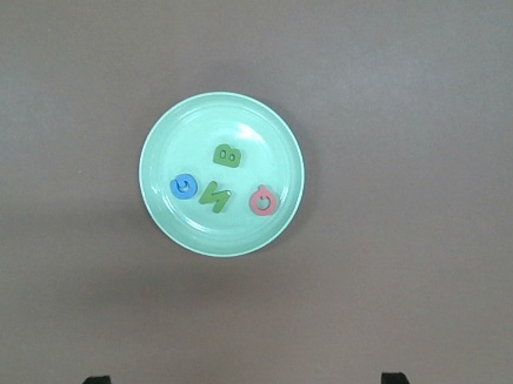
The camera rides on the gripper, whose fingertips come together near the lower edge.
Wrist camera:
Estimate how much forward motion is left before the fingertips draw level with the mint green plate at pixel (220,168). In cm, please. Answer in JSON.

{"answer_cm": 41.5}

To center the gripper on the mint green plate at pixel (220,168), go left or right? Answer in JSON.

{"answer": "left"}

